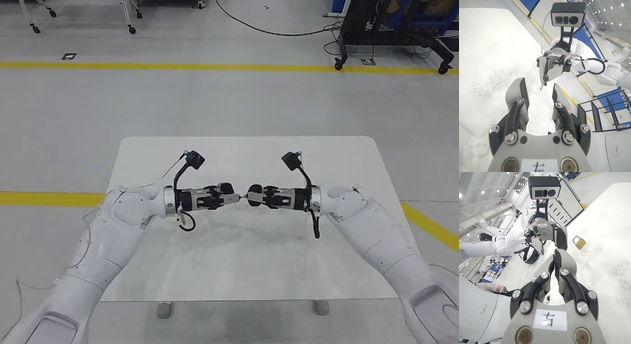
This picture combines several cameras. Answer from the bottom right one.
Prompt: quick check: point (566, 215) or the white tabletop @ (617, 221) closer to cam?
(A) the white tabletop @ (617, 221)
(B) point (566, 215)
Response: (A) the white tabletop @ (617, 221)

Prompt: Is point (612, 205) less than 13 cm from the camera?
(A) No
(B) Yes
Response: (A) No

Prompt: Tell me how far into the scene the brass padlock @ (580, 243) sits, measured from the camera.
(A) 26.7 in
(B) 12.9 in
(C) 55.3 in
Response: (B) 12.9 in

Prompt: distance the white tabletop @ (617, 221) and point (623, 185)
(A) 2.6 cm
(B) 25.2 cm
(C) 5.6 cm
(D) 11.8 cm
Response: (B) 25.2 cm

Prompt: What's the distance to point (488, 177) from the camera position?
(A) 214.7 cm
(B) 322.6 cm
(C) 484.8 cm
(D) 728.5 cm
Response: (B) 322.6 cm

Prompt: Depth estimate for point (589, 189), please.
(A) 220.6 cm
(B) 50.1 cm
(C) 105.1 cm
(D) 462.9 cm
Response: (A) 220.6 cm

